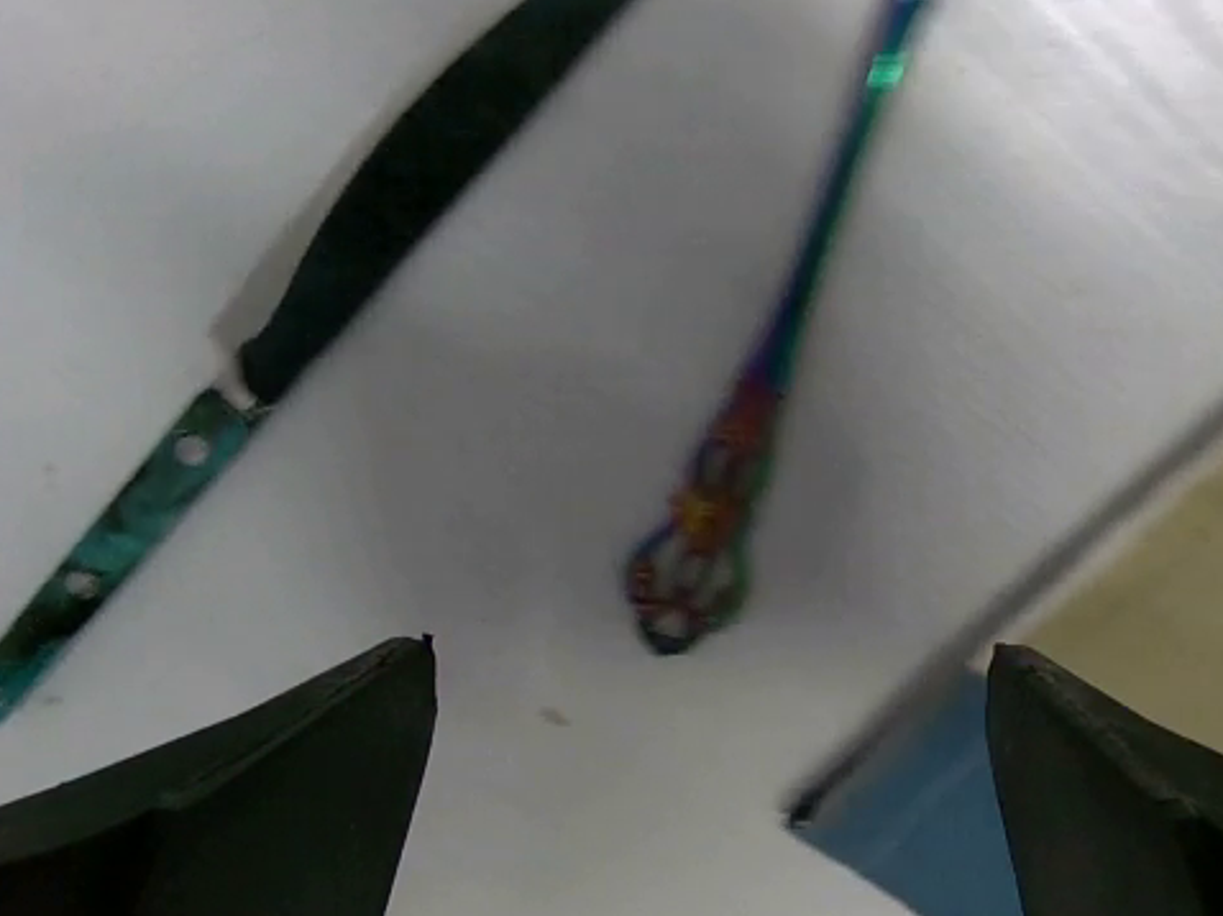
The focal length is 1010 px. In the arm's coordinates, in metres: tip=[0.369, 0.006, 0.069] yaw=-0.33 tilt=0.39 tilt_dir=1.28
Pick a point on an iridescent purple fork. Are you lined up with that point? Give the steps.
Iridescent purple fork: at (689, 566)
Where the gripper would land: (719, 504)
Error right in the picture ~ -0.007 m
Error up in the picture ~ -0.015 m
Picture right, in the arm's axes = (cos(yaw), sin(yaw)) = (cos(-0.33), sin(-0.33)) = (0.946, -0.324)
Picture up, in the arm's axes = (-sin(yaw), cos(yaw)) = (0.324, 0.946)
Move = error right * picture right + error up * picture up = -0.007 * (0.946, -0.324) + (-0.015) * (0.324, 0.946) = (-0.011, -0.012) m
Goal = tip + move = (0.369, 0.006) + (-0.011, -0.012) = (0.358, -0.006) m
Length of the move = sqrt((-0.011)**2 + (-0.012)**2) = 0.016 m
Lined up (within 0.02 m)? 0.016 < 0.02, so yes
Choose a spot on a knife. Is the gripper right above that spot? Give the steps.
Knife: at (484, 95)
Where the gripper would land: (719, 504)
Error right in the picture ~ -0.038 m
Error up in the picture ~ 0.074 m
Picture right, in the arm's axes = (cos(yaw), sin(yaw)) = (cos(-0.33), sin(-0.33)) = (0.946, -0.324)
Picture up, in the arm's axes = (-sin(yaw), cos(yaw)) = (0.324, 0.946)
Move = error right * picture right + error up * picture up = -0.038 * (0.946, -0.324) + 0.074 * (0.324, 0.946) = (-0.012, 0.082) m
Goal = tip + move = (0.369, 0.006) + (-0.012, 0.082) = (0.357, 0.088) m
Length of the move = sqrt((-0.012)**2 + 0.082**2) = 0.083 m
Lined up (within 0.02 m)? 0.083 >= 0.02, so no
